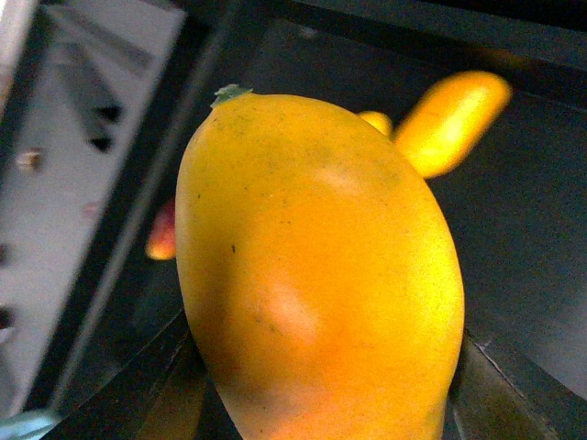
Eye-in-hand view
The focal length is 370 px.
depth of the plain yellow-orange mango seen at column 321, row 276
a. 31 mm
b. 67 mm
b
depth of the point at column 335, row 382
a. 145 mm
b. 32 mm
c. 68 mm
c
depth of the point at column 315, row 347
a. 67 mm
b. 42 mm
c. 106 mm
a
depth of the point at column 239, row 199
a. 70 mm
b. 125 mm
a
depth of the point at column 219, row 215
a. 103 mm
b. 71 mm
b
